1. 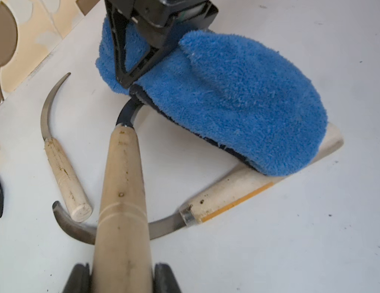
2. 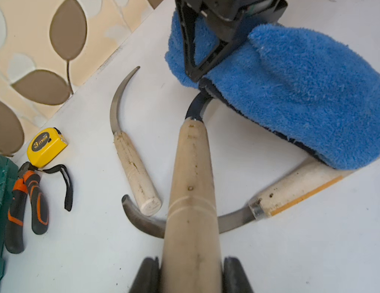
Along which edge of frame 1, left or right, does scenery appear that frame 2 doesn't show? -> right
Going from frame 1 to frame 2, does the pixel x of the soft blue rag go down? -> no
